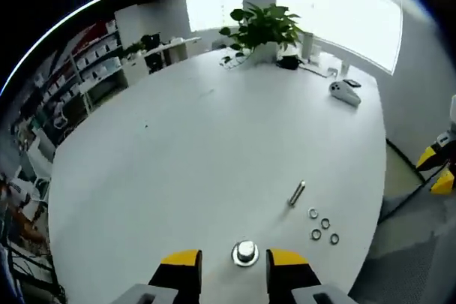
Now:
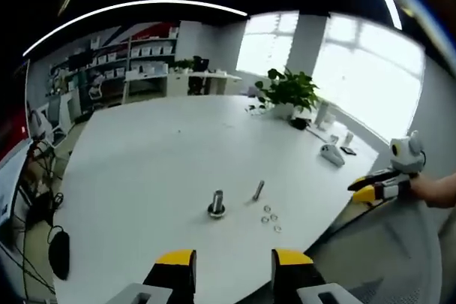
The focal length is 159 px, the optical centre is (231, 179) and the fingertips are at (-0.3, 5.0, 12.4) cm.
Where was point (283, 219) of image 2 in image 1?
[335, 220]
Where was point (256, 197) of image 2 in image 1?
[293, 201]
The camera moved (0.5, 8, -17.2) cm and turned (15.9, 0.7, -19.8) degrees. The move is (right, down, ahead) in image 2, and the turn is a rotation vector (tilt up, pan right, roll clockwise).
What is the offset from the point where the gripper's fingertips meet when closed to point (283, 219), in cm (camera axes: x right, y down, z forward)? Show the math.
Same point in image 1: (335, 220)
Lens distortion: too large to triangulate
Depth by eye ≈ 35.8 cm
Right of the camera ≈ 12.3 cm
Down from the camera ≈ 9.5 cm
Offset = (right, down, depth) − fingertips = (12.3, 9.5, 35.8) − (-0.3, 5.0, 12.4) = (12.6, 4.5, 23.4) cm
Between the fingers? no
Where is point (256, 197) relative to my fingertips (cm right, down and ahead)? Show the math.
Same point in image 1: (293, 201)
Lens distortion: small
Corrected for the turn = (293, 201) rotated by (-15.9, -0.7, 19.8) degrees = (277, 270)
Shift in y = 270 − 197 = 73 px
Pixels from centre = 270 − 179 = 91 px
Depth = (focal length × move down − pixels from centre × move ahead) / shift = (159 × 8 − 91 × (-17.2)) / 73 = (1272 − (-1565.2)) / 73 = 2837.2 / 73 = 38.9 cm
Right of the camera ≈ 6.1 cm
Down from the camera ≈ 4.2 cm
Offset = (right, down, depth) − fingertips = (6.1, 4.2, 38.9) − (-0.3, 5.0, 12.4) = (6.4, -0.8, 26.5) cm
Between the fingers? no
